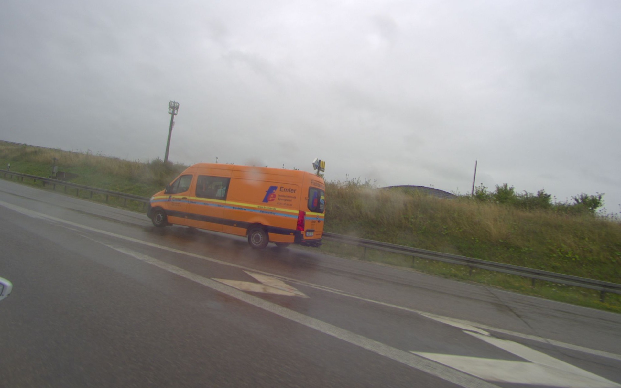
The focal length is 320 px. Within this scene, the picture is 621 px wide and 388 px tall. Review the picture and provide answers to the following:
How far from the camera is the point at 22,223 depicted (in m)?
7.95

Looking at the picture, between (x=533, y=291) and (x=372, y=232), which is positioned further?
(x=372, y=232)

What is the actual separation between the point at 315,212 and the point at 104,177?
1084 inches

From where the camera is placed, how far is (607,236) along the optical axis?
1522 centimetres

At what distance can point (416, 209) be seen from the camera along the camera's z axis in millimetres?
17873

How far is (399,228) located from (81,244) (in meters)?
13.9

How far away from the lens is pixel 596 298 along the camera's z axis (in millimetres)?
10567

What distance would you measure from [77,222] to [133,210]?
8.42 m

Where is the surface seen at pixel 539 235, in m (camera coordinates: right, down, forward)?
(11.17, 1.54, 15.67)

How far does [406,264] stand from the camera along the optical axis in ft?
40.6

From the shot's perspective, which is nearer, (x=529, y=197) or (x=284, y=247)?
(x=284, y=247)

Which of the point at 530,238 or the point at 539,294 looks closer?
the point at 539,294

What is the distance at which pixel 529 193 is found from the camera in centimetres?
2584

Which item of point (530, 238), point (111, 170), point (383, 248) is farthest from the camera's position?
point (111, 170)

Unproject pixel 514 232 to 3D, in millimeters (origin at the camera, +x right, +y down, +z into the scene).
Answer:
(10093, 1447, 15908)

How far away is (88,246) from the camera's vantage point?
655cm

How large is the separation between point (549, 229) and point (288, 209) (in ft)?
45.7

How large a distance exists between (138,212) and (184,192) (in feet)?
24.8

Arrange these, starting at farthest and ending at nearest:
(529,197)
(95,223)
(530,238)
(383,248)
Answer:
(529,197) → (530,238) → (383,248) → (95,223)

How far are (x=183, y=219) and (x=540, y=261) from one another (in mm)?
15112

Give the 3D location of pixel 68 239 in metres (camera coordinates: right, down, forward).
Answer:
(-5.26, 0.77, 6.90)

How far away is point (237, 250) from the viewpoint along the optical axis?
10.1 metres

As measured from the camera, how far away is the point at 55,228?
780 cm
